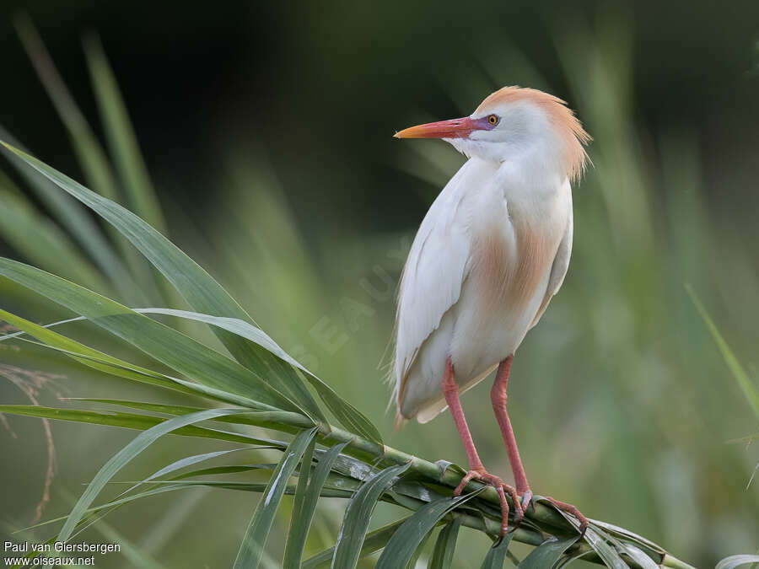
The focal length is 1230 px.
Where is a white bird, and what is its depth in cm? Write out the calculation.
Pixel: (488, 262)
Endpoints: (458, 491), (522, 90)
Apparent span = sqrt((522 - 458)^2 + (491 - 90)^2) = 406 px
Physical span: about 31.0 cm
Distance from the camera = focal length * physical span / apparent span = 1230 * 31.0 / 406 = 93.9 cm
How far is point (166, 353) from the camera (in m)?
0.63
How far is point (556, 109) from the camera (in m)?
0.91
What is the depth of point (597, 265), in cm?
112.5
